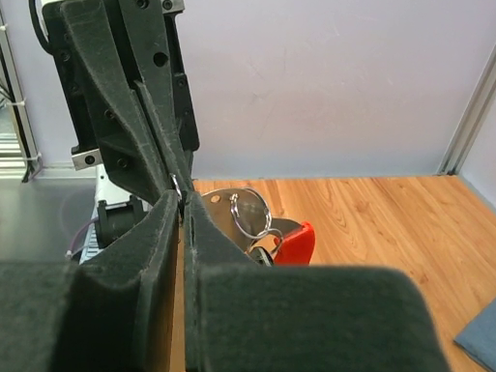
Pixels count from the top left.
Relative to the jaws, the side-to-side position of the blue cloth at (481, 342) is 2.9 cm to the right.
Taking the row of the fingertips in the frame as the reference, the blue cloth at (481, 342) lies below it.
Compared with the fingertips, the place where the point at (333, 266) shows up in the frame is lower.
